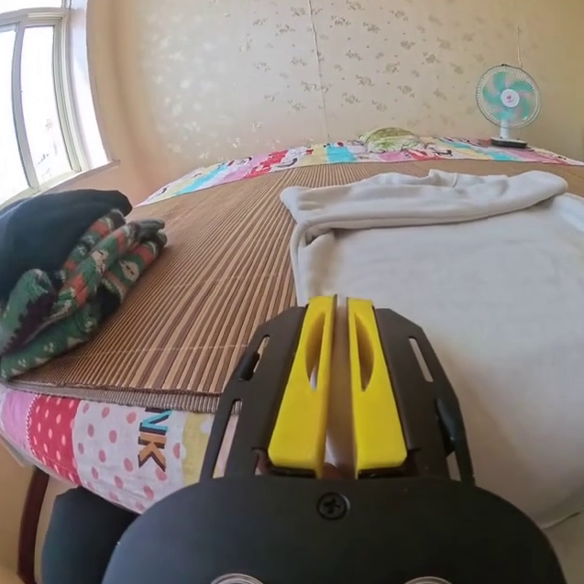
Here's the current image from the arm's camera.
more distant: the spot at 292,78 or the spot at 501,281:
The spot at 292,78.
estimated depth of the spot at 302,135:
56.8 inches.
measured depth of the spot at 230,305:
9.3 inches.
